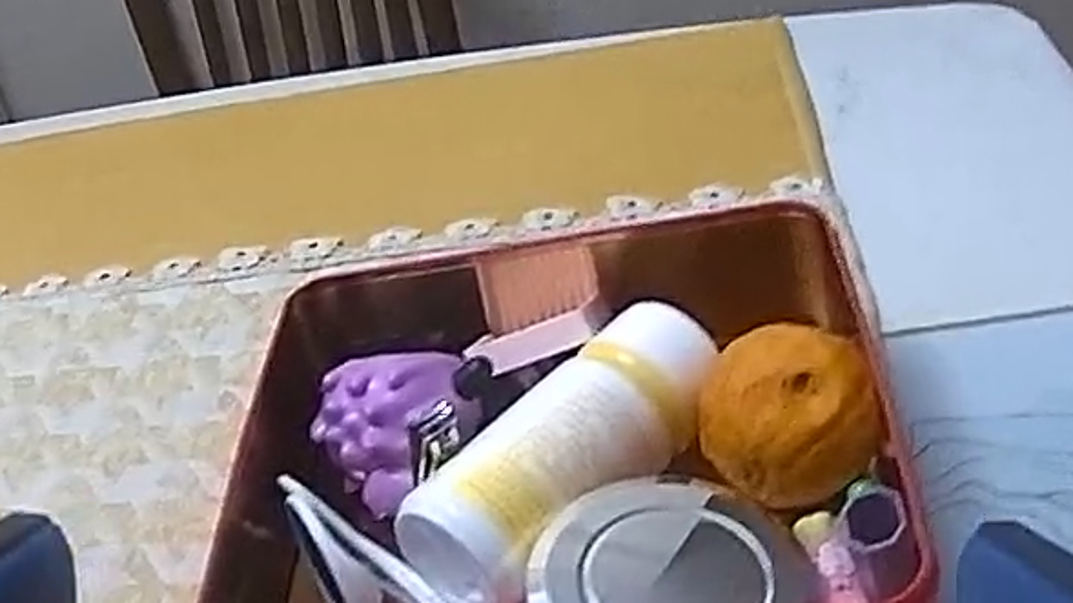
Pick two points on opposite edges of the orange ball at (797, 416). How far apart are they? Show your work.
Physical size ≈ 5.1 cm
Opposite edges: (700, 416), (880, 416)
Size in the image = 880 - 700 = 180 px
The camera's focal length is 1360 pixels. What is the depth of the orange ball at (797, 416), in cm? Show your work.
Distance from the camera = focal length · physical size / size in the image = 1360 · 5.1 / 180 = 38.5 cm
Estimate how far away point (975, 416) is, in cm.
42.7
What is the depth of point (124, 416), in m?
0.523
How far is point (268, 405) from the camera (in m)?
0.414
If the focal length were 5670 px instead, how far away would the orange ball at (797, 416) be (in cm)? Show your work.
Distance from the camera = focal length · physical size / size in the image = 5670 · 5.1 / 180 = 160.6 cm
